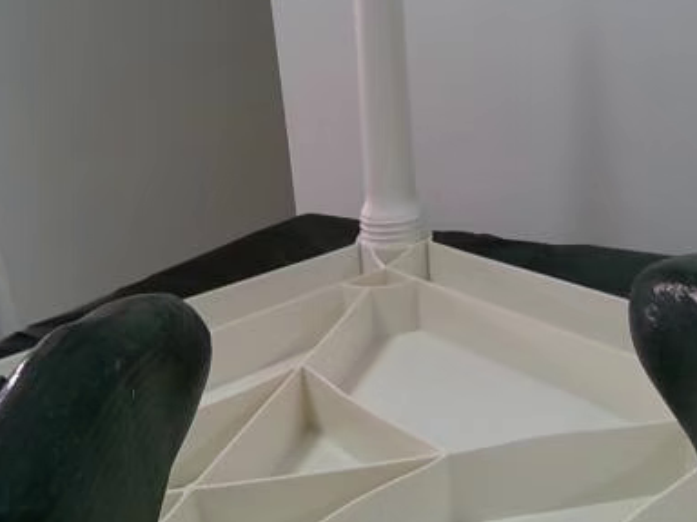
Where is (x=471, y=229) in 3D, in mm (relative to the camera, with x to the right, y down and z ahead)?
(109, -29, 649)

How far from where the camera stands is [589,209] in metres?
0.573

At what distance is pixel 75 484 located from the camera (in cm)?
6.7

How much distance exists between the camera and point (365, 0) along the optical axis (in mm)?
489

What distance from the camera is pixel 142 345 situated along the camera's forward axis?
80 millimetres

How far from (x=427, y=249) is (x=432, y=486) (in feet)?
0.935

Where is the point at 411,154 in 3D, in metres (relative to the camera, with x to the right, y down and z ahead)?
(0.046, -0.078, 0.532)

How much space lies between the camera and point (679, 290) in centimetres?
8.9

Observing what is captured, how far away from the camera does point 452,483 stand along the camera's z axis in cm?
25.6

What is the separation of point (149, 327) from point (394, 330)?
411mm

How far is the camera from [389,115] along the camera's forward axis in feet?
1.684

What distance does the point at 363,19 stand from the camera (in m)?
0.494

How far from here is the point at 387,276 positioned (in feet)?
1.669

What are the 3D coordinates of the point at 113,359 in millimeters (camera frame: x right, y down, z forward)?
(-24, 10, 76)
